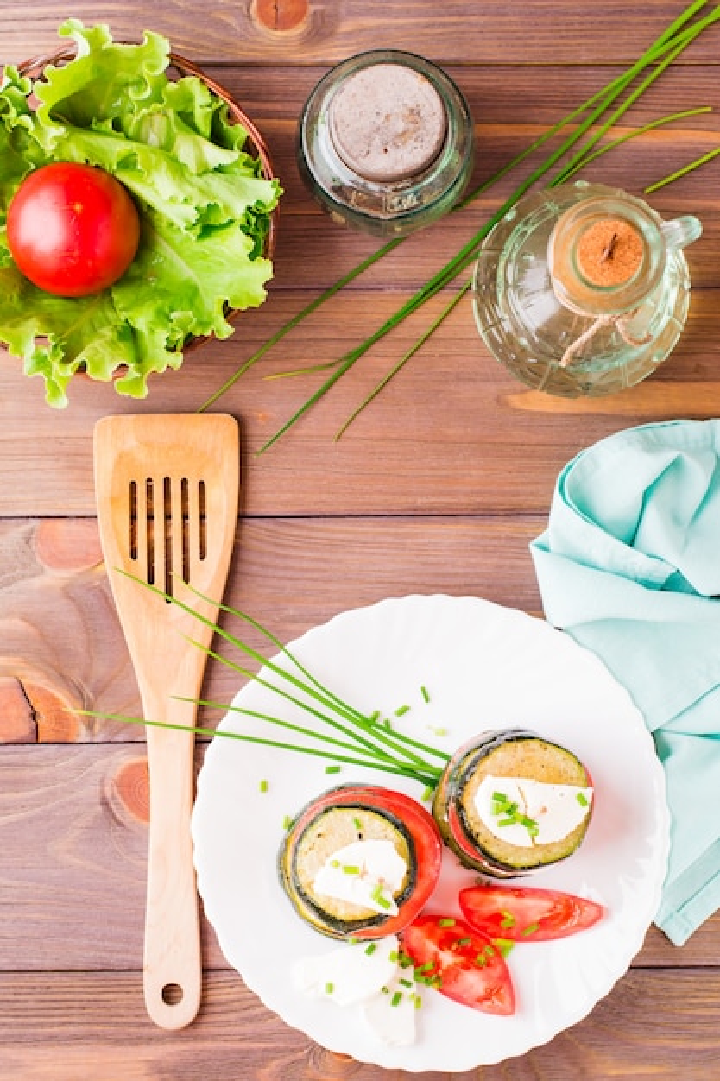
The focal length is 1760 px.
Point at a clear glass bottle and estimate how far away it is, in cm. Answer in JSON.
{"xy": [582, 289], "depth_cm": 76.7}
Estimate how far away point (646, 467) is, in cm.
83.4
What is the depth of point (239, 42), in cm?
86.2
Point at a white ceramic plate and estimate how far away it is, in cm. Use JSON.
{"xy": [463, 703], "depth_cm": 85.3}
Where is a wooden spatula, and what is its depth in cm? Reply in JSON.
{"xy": [168, 555], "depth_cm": 86.3}
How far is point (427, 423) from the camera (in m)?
0.869
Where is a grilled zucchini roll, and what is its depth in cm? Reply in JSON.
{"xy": [361, 862], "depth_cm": 81.1}
